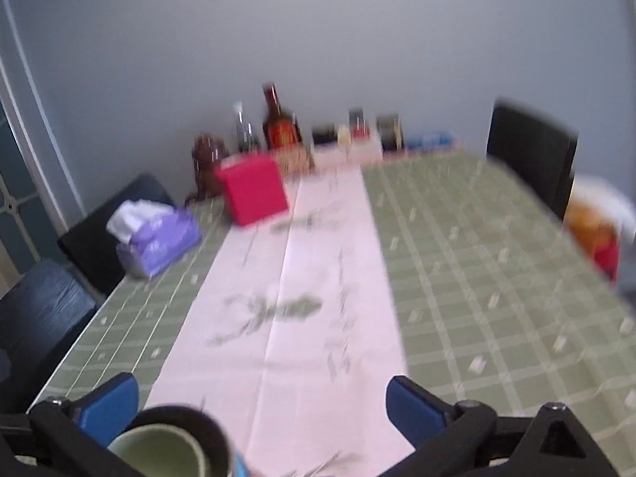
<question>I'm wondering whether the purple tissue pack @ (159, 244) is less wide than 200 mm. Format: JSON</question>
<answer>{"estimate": true}</answer>
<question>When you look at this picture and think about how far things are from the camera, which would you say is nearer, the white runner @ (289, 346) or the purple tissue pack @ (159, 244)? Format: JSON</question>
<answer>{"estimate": "white runner"}</answer>
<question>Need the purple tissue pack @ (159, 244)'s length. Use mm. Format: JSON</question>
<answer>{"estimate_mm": 173}</answer>
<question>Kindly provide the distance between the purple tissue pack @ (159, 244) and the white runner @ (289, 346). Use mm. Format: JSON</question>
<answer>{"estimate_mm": 393}</answer>
